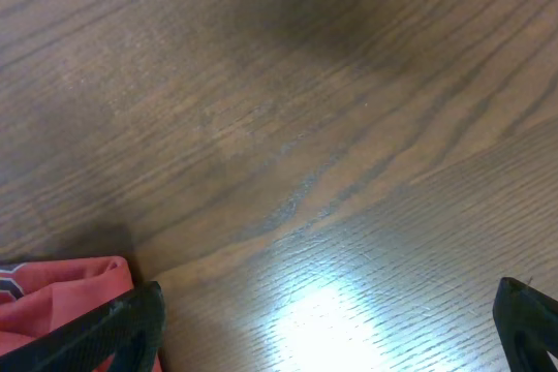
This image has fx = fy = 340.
### In which direction and by how much should the end effector translate sideways to align with the fabric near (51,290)?
a: right by 19.1 cm
b: left by 19.1 cm
b

### How far does the hand have to reach forward to get level with the fabric?
a: 10.5 cm
b: 19.8 cm
a

